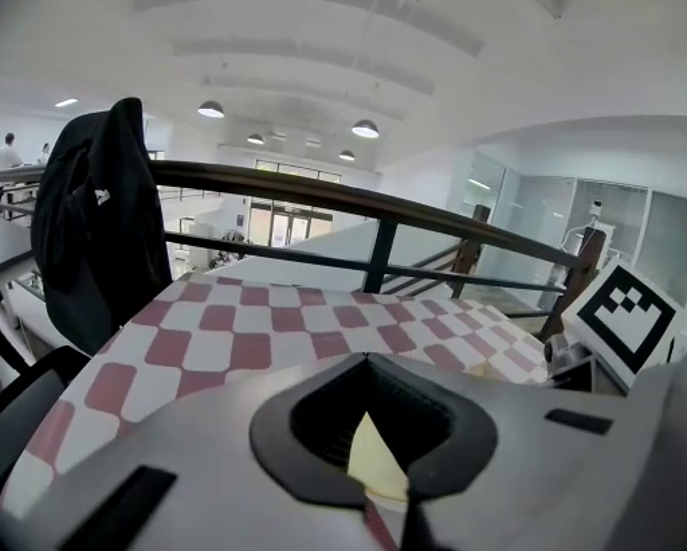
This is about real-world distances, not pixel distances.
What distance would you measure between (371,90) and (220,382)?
17.055 ft

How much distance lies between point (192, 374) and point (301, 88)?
5.726 meters

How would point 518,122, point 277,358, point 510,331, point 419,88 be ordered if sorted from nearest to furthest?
point 277,358, point 510,331, point 518,122, point 419,88

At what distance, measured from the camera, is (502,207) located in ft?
10.288

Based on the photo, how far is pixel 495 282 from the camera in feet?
2.488

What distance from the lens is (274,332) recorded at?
1.192 ft

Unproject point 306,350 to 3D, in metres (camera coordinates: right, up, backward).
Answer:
(-0.064, -0.128, -0.342)

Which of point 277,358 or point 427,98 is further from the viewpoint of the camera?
point 427,98

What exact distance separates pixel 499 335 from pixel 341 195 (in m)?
0.596

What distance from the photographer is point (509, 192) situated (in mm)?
2999

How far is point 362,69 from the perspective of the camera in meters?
2.681

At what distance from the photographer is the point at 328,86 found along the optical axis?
11.456ft

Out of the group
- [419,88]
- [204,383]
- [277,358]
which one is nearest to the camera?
[204,383]

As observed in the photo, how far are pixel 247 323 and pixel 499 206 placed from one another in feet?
14.615

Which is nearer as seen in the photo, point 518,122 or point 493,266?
point 518,122

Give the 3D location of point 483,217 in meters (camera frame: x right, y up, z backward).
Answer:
(1.650, 0.673, -1.996)

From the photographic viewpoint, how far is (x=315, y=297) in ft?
1.659

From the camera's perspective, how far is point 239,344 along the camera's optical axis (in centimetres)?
31.8

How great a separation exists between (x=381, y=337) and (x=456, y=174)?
3432mm

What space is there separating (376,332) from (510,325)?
1.529ft

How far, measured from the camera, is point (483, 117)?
1.783 metres

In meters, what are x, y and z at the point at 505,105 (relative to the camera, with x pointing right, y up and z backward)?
(1.807, 1.916, -1.408)

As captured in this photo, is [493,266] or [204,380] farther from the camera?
[493,266]
